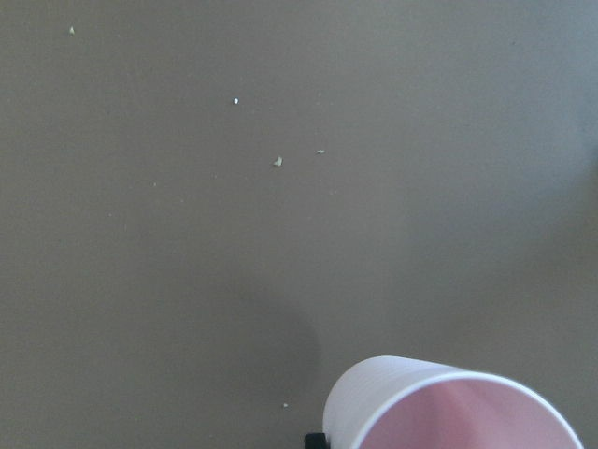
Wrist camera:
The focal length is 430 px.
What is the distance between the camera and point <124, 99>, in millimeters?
That's 274 mm.
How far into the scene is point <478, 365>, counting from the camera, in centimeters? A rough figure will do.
Looks like 27 cm.
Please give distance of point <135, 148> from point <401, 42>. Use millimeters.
The distance is about 191 mm.
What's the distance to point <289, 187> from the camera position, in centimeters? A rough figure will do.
The depth is 28 cm.
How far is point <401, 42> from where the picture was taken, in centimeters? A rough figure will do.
About 30 cm from the camera.
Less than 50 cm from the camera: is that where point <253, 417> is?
yes
